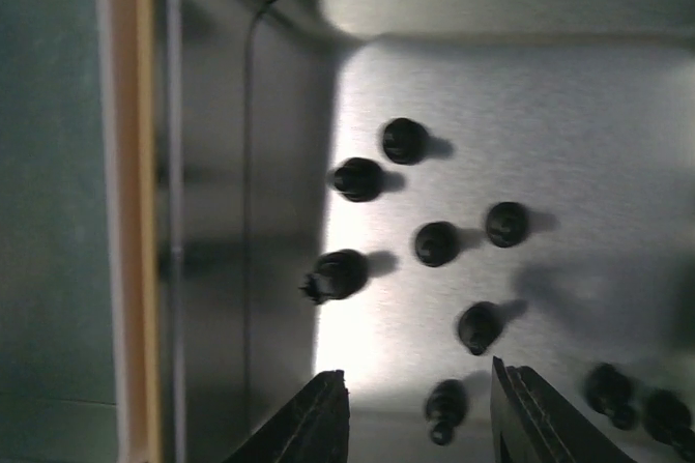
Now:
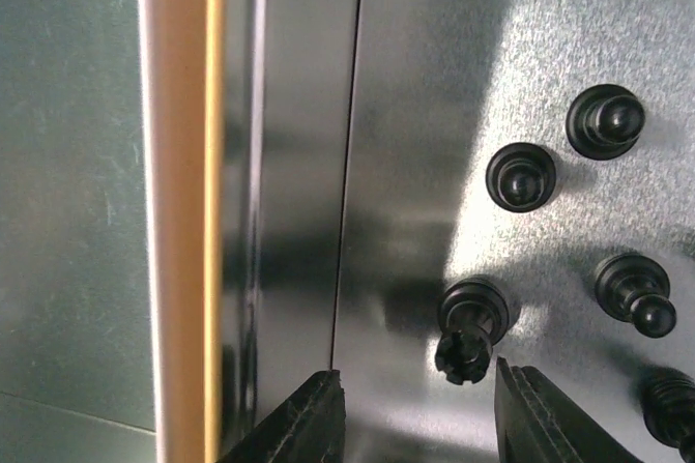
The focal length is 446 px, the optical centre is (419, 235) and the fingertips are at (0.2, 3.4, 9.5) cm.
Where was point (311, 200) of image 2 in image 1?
[221, 215]
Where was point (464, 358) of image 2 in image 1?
[321, 291]
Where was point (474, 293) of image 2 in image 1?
[337, 259]
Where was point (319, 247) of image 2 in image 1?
[231, 245]
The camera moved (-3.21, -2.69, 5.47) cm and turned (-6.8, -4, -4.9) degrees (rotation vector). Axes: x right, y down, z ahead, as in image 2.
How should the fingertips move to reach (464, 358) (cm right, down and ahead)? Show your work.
Same point in image 1: (321, 291)
Lens distortion: small
With the camera's turn undone = (321, 291) rotated by (6.8, 4, 4.9) degrees = (352, 230)
Shift in y = 230 - 358 = -128 px
Pixels from centre = 230 - 235 = -5 px
Depth = (focal length × move down - pixels from centre × move ahead) / shift = (446 × (-2.69) - (-5) × 5.47) / (-128) = (-1199.74 - (-27.35)) / (-128) = -1172.39 / (-128) = 9.2 cm
Right of the camera = (x - centre x) × depth / focal length = (464 - 419) × 9.2 / 446 = 0.9 cm
Down from the camera = (y - centre y) × depth / focal length = (358 - 235) × 9.2 / 446 = 2.5 cm
Offset = (right, down, depth) - fingertips = (0.9, 2.5, 9.2) - (0.2, 3.4, 9.5) = (0.7, -0.9, -0.3) cm
Between the fingers? yes
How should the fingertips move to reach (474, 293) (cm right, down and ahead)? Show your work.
Same point in image 1: (337, 259)
Lens distortion: small
With the camera's turn undone = (337, 259) rotated by (6.8, 4, 4.9) degrees = (369, 200)
Shift in x = 369 - 474 = -105 px
Pixels from centre = 369 - 419 = -50 px
Depth = (focal length × move right - pixels from centre × move ahead) / shift = (446 × (-3.21) - (-50) × 5.47) / (-105) = (-1431.66 - (-273.5)) / (-105) = -1158.16 / (-105) = 11.0 cm
Right of the camera = (x - centre x) × depth / focal length = (474 - 419) × 11.0 / 446 = 1.4 cm
Down from the camera = (y - centre y) × depth / focal length = (293 - 235) × 11.0 / 446 = 1.4 cm
Offset = (right, down, depth) - fingertips = (1.4, 1.4, 11.0) - (0.2, 3.4, 9.5) = (1.2, -2.0, 1.5) cm
Between the fingers? no
